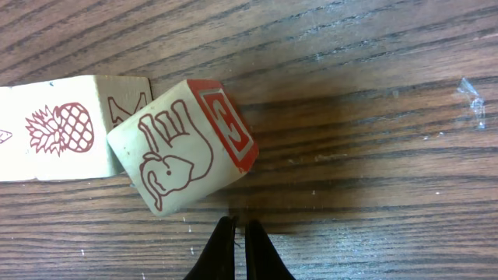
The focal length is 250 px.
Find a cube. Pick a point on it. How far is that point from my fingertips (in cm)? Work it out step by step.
Where the fingertips would meet: at (246, 231), depth ~ 9.5 cm
Cube: at (184, 145), depth ~ 6.7 cm
Ahead = object depth - fingertip depth = 6.7 - 9.5 = -2.8 cm
Right of the fingertips ~ -1.6 cm
Down from the fingertips ~ -3.3 cm
Distance = sqrt(ahead**2 + right**2 + down**2) = sqrt((-2.8)**2 + (-1.6)**2 + (-3.3)**2) = 4.6 cm
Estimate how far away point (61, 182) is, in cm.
11.8
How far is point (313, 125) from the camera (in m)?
0.089
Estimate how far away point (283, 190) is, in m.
0.097
